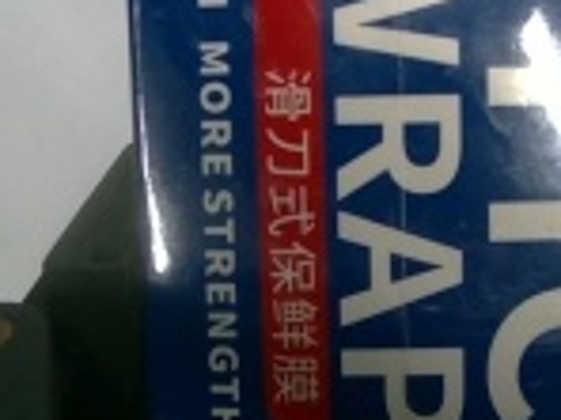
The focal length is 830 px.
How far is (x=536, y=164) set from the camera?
6.7 centimetres

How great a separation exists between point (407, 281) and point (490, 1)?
0.025m

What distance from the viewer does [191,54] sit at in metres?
0.070

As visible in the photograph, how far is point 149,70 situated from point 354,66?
0.017 metres

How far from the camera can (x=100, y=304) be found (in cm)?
7.6

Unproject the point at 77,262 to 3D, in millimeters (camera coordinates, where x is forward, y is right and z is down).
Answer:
(77, -18, 5)

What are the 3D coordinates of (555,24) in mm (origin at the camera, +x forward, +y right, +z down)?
(66, 23, -15)

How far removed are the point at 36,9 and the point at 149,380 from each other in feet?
0.551

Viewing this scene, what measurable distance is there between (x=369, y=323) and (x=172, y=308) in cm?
1.7

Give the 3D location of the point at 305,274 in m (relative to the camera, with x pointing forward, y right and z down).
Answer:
(0.071, 0.002, 0.005)

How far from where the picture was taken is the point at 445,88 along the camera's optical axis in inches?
2.65

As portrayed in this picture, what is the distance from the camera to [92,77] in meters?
0.220

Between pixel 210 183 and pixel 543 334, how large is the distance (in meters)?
0.031

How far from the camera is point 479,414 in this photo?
0.231ft

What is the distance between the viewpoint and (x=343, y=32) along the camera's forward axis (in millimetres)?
68

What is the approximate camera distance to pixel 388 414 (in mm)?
71

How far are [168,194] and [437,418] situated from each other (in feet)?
0.098

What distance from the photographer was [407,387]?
7.1 cm
